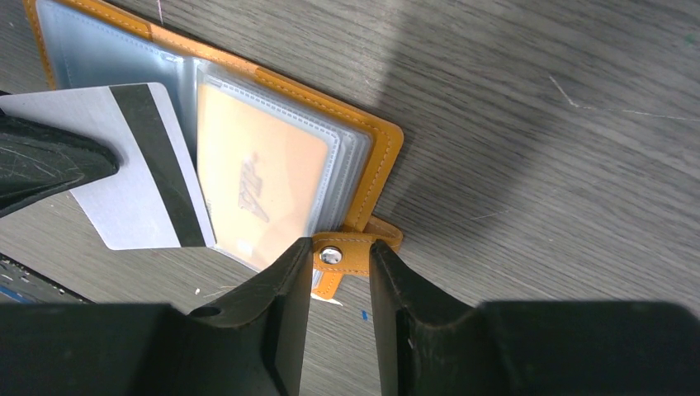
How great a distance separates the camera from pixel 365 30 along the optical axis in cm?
11.0

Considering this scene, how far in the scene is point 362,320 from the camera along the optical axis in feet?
0.632

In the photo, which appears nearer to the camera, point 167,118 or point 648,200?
point 648,200

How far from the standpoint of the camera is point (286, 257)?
0.117m

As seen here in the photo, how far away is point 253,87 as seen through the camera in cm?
12.4

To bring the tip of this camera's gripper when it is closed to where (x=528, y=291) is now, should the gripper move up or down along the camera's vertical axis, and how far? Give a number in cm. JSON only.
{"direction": "down", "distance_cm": 1.9}

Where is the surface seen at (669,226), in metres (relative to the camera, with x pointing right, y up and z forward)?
(0.104, -0.008, 0.113)

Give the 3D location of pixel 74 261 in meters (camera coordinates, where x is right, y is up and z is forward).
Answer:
(-0.206, -0.045, 0.269)

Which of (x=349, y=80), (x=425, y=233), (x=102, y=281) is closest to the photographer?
(x=349, y=80)

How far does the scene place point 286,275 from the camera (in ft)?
0.327

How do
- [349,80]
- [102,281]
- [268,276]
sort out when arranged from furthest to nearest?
[102,281]
[349,80]
[268,276]

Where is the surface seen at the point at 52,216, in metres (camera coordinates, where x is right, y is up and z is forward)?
(-0.200, -0.010, 0.241)

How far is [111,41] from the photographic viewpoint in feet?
0.437

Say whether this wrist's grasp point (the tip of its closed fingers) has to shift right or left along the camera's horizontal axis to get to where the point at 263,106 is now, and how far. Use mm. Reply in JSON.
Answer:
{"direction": "left", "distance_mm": 25}

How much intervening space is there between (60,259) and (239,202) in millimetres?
217

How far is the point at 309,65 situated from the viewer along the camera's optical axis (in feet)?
0.404

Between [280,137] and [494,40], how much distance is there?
7.5 cm

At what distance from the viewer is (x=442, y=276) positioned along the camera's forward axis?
0.157 meters

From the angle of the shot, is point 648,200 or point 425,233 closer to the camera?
point 648,200

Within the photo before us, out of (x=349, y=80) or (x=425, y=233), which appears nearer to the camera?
(x=349, y=80)

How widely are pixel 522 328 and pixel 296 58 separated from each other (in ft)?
0.377

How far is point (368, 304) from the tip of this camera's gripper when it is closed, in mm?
51

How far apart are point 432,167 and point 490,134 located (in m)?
0.022

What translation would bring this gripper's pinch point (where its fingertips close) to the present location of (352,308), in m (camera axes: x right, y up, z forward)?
(0.007, -0.038, 0.040)

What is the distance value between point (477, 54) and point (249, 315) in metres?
0.094

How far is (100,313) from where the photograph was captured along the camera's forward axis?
0.109 ft

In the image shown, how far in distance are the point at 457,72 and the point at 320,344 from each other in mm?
176
